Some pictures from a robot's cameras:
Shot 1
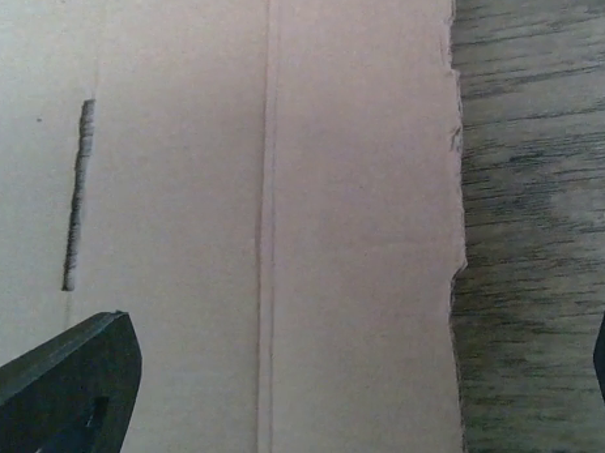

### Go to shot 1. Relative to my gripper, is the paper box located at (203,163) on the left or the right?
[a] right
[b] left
b

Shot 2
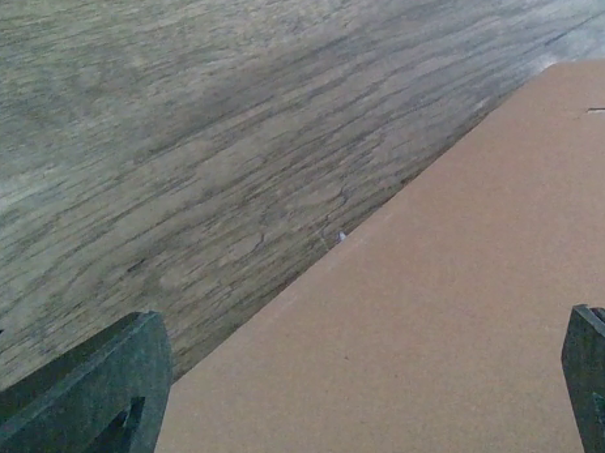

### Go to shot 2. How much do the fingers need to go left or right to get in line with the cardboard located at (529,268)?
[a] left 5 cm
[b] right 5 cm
b

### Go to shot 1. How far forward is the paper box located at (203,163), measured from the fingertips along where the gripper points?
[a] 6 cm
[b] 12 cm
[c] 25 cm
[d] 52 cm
a

